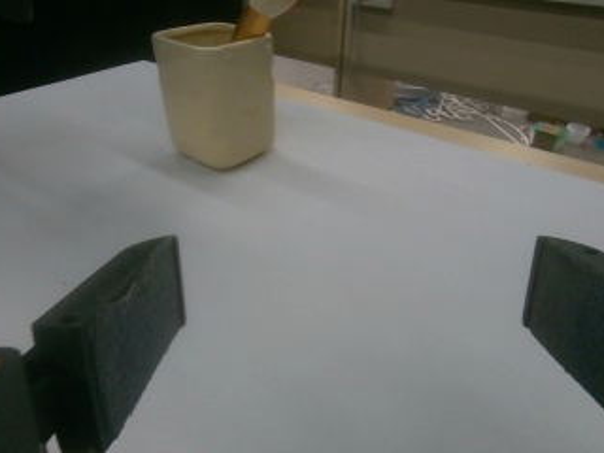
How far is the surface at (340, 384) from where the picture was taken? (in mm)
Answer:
Roughly 210mm
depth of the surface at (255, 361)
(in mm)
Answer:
Roughly 220mm
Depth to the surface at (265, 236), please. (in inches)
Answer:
Roughly 12.0in
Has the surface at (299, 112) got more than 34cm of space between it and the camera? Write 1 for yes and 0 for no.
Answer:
1
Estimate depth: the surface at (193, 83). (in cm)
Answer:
Roughly 33.8cm
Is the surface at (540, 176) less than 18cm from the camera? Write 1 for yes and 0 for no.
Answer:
0
